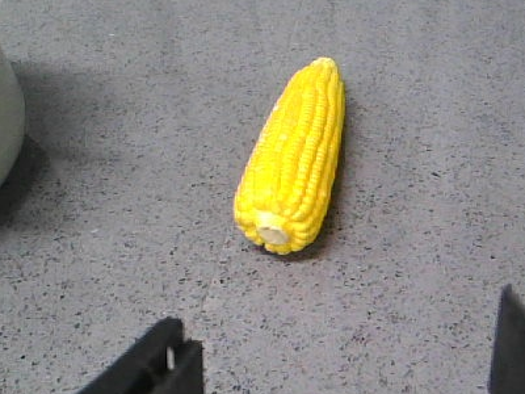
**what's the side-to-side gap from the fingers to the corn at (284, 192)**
3.0cm to the left, roughly.

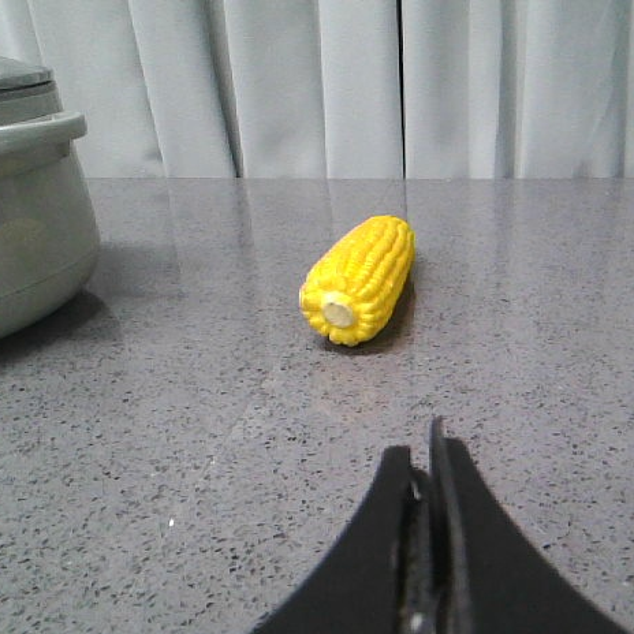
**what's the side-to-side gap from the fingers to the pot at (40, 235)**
21.1cm to the left, roughly.

